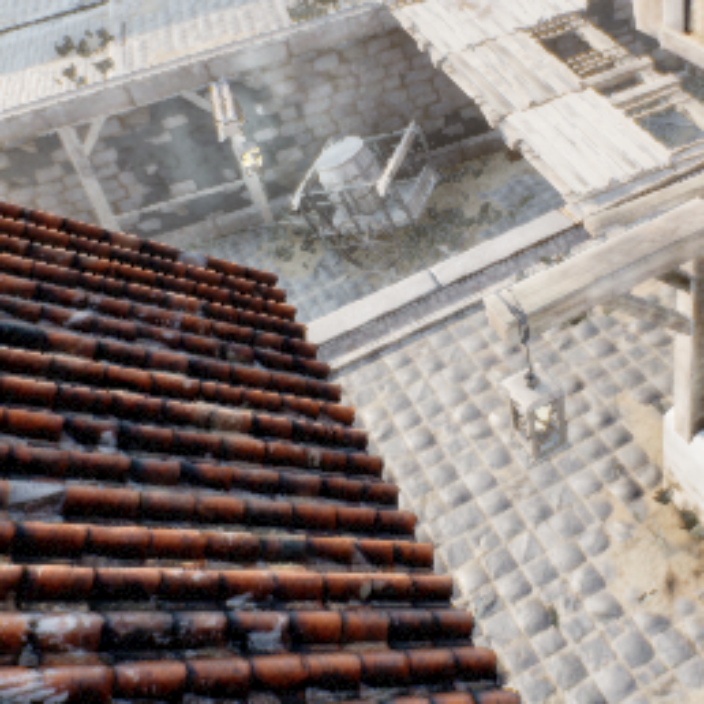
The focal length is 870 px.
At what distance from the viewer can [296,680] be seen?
3000mm

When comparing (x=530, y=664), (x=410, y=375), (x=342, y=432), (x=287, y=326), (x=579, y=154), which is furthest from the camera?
(x=579, y=154)

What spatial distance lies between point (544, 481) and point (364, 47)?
10.4 m

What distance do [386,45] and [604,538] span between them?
36.3 feet

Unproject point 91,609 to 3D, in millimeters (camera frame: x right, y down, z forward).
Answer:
(-801, 788, 2886)

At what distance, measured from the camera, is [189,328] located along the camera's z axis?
4.54 metres

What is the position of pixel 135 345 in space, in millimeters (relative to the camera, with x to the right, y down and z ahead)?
(-1004, -53, 4206)

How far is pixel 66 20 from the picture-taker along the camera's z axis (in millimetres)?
17806

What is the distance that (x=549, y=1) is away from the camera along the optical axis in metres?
13.2

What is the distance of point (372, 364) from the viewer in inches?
355

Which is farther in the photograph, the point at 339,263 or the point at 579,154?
the point at 339,263

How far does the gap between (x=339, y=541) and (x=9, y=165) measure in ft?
45.8

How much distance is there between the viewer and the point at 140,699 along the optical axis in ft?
8.84

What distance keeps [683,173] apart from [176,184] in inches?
383

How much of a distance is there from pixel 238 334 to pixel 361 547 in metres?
1.49

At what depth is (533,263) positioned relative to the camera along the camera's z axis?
947cm

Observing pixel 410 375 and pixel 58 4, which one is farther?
pixel 58 4

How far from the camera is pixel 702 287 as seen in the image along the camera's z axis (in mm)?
5318

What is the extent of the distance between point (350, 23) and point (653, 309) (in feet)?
36.8

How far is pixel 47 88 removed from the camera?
615 inches

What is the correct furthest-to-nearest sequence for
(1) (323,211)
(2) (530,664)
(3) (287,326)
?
(1) (323,211), (2) (530,664), (3) (287,326)

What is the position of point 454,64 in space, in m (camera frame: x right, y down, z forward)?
(1.54, -4.29, 12.49)

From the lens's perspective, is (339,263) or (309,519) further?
(339,263)
